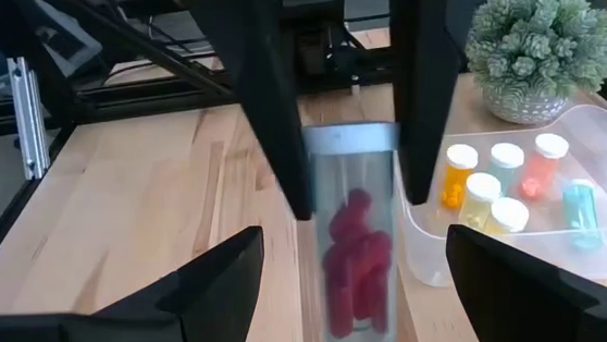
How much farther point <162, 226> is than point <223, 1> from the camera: 30 cm.
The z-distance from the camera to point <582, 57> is 33 cm.
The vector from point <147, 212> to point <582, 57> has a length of 47 cm.
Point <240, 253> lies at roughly 9 cm from the camera.
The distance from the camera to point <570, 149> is 35 cm.
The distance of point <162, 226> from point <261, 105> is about 33 cm.
